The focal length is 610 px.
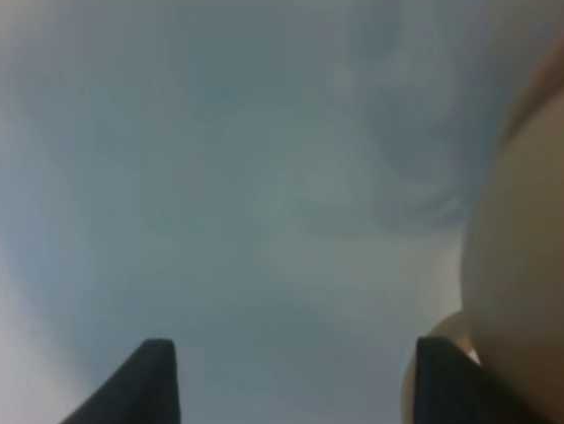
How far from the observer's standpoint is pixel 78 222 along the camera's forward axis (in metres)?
0.18

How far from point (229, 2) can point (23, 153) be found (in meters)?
0.07

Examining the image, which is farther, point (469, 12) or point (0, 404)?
point (0, 404)

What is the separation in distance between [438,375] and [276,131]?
0.242 ft

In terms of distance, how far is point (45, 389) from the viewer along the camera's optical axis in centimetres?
22.4

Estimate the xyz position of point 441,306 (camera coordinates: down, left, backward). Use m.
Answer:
(0.028, -0.048, -0.188)

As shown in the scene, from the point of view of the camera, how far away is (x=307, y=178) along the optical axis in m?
0.16

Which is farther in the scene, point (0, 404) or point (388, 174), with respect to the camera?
point (0, 404)

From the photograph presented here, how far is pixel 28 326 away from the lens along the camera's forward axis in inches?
8.17

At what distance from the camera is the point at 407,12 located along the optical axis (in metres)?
0.13

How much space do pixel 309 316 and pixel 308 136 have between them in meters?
0.07

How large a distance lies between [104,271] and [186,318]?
0.03 m

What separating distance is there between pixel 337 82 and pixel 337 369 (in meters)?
0.11

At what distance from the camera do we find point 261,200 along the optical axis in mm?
170

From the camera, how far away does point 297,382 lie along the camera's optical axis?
0.22 metres

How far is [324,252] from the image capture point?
17.9 centimetres

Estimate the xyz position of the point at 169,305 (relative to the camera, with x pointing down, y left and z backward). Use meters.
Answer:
(0.031, 0.037, -0.201)

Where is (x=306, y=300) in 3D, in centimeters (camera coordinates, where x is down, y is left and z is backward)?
(2.8, -0.8, -19.2)

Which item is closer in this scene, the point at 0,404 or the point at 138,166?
the point at 138,166

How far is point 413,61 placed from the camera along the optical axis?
5.48 inches

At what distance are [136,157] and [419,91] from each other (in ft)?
0.25
